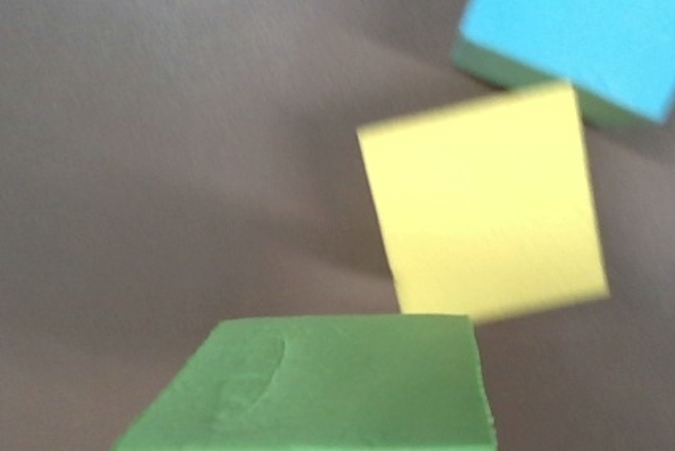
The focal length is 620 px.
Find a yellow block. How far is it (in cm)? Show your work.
Pixel: (479, 184)
Edge pixels: (464, 104), (511, 314)
Size in pixels = sqrt((511 - 464)^2 + (314 - 104)^2) = 215 px
Actual size ≈ 6.0 cm
Distance from the camera = focal length * actual size / size in pixels = 620 * 6.0 / 215 = 17.3 cm
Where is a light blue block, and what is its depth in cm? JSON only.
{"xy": [600, 0], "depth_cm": 16.0}
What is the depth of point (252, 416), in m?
0.10
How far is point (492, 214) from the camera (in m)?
0.17
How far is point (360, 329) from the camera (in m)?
0.14
